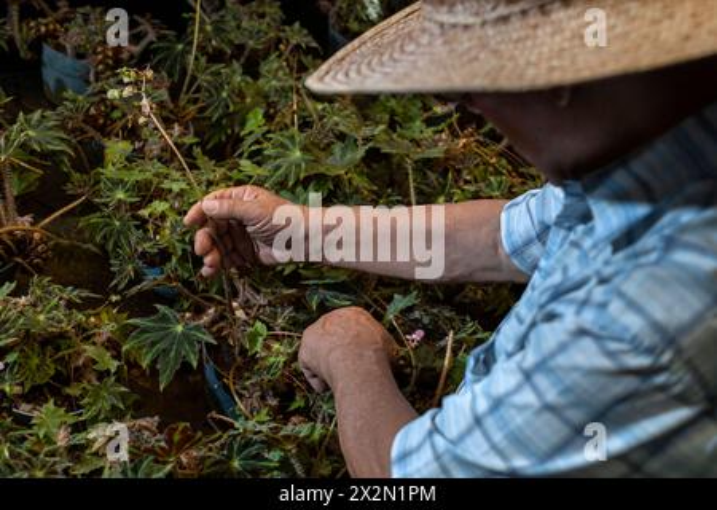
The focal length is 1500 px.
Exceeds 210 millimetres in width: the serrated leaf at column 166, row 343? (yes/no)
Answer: No.
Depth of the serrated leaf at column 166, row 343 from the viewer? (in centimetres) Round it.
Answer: 180 centimetres.
